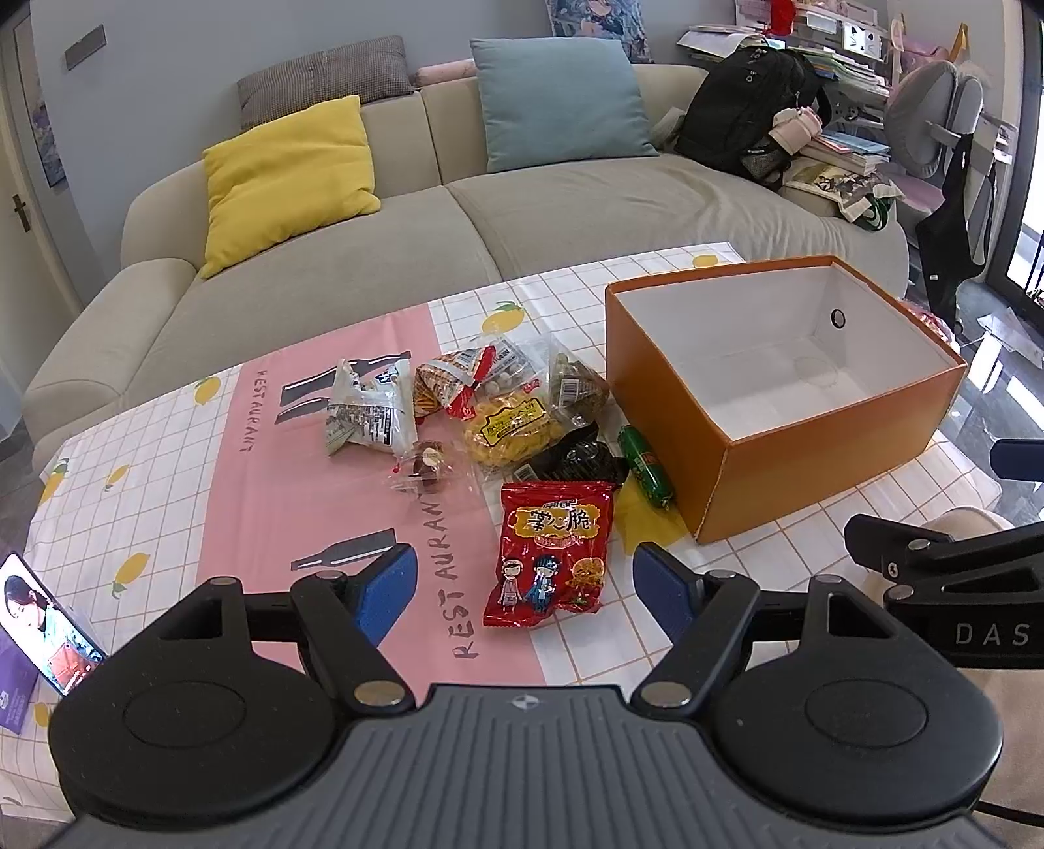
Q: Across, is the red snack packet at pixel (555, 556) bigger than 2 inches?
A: yes
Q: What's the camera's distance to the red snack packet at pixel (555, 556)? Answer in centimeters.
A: The camera is 34.4 centimeters from the red snack packet at pixel (555, 556).
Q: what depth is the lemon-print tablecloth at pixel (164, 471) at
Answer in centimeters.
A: The lemon-print tablecloth at pixel (164, 471) sits about 49.4 centimeters away.
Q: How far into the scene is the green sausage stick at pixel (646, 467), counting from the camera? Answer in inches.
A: 15.6 inches or so.
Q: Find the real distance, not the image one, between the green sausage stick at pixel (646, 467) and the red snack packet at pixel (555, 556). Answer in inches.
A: My estimate is 4.5 inches.
